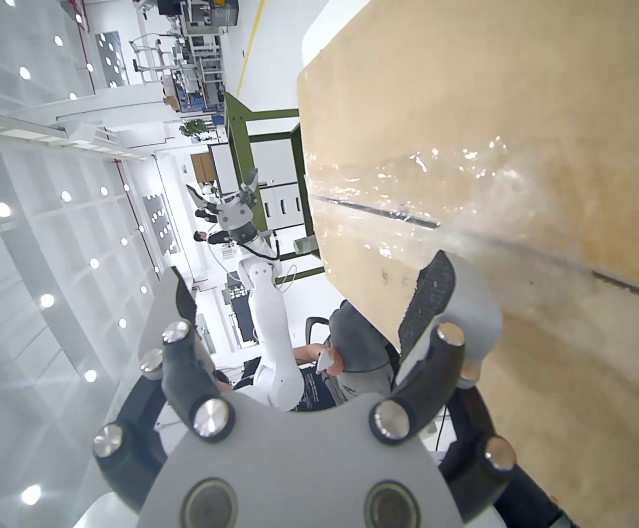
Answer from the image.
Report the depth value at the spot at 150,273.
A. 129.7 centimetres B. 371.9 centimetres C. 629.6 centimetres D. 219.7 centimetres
C

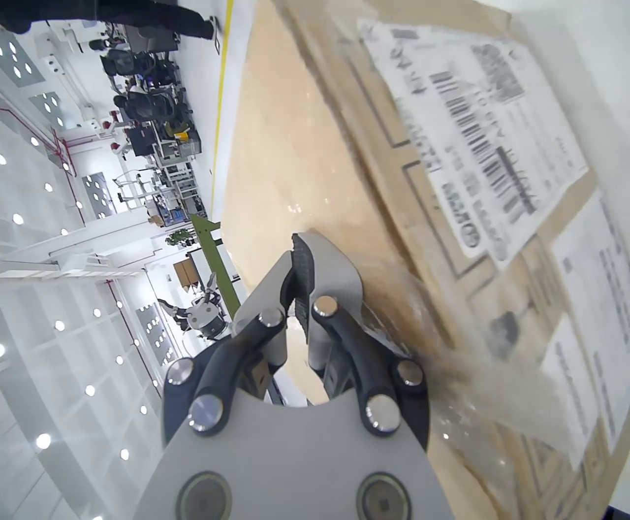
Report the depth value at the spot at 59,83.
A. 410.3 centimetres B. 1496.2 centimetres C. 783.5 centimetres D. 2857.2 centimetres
A

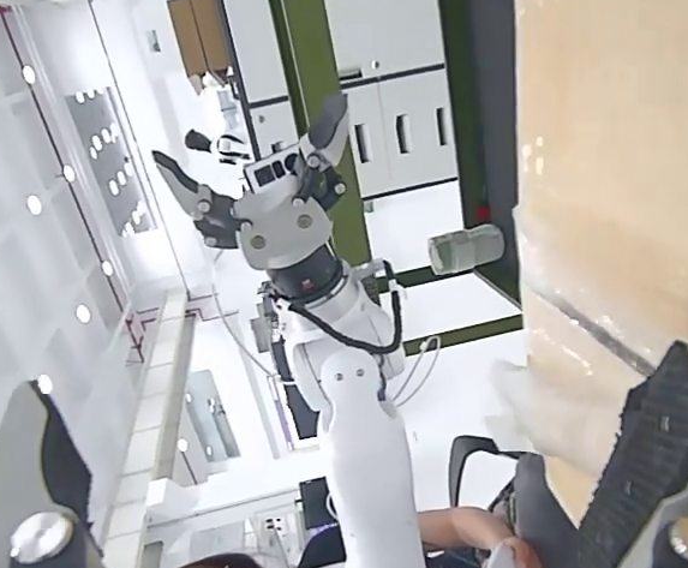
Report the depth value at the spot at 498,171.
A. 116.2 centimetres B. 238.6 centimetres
A

